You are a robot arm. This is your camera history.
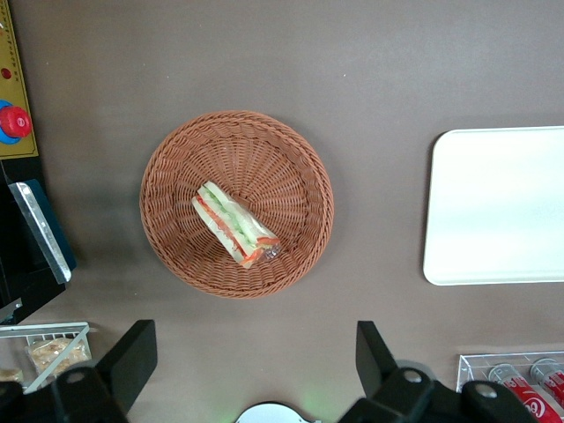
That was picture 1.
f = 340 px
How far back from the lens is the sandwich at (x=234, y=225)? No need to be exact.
48 centimetres.
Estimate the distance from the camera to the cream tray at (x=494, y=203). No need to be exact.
56 centimetres.
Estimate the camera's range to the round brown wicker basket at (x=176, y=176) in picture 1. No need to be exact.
54 centimetres.
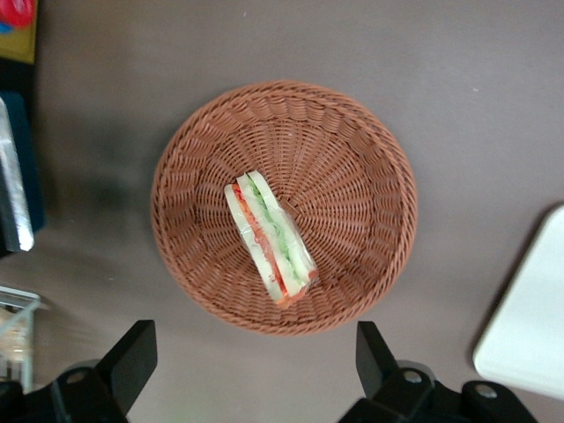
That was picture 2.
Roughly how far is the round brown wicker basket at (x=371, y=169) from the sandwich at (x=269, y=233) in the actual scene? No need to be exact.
14 centimetres.
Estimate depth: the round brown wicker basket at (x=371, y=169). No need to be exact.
39 centimetres.
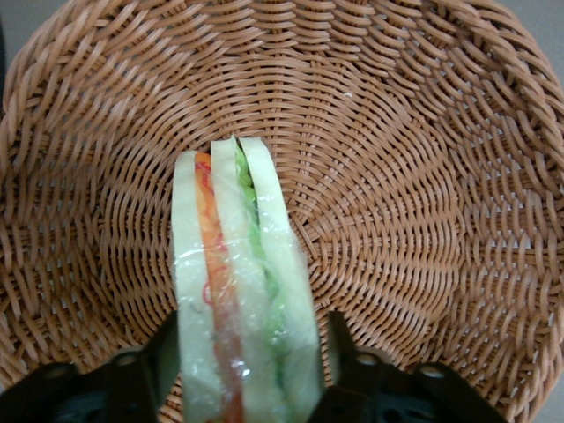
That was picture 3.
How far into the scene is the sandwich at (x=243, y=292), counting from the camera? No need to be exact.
13 centimetres.
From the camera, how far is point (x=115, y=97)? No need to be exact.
17 centimetres.
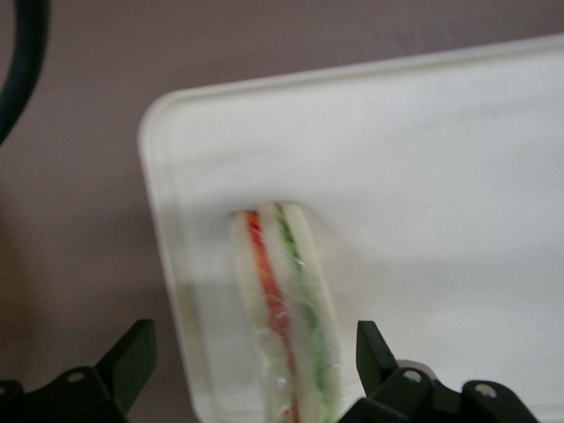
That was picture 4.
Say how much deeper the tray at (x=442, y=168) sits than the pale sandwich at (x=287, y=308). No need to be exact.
3 centimetres.
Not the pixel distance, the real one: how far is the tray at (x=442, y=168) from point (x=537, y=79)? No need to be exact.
7 centimetres.
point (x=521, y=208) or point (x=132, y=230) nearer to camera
Point (x=521, y=208).
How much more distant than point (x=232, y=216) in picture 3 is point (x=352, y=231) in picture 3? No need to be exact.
5 centimetres.
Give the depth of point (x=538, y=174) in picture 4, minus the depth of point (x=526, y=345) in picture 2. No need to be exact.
-25 centimetres.
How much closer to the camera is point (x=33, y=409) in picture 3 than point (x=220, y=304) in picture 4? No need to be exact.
17 centimetres.
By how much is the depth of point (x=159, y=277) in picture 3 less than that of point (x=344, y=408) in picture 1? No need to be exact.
48 centimetres.
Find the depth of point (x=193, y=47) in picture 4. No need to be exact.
22 centimetres.
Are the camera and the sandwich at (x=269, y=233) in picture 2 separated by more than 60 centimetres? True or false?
False.
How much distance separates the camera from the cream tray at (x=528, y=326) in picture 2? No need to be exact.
46 centimetres.
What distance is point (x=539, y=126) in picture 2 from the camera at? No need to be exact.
38 centimetres.
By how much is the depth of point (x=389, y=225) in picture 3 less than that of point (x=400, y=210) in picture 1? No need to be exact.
37 centimetres.
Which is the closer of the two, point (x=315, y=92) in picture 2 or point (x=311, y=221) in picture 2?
Point (x=315, y=92) in picture 2.
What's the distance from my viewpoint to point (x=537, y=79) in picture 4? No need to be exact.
20 centimetres.
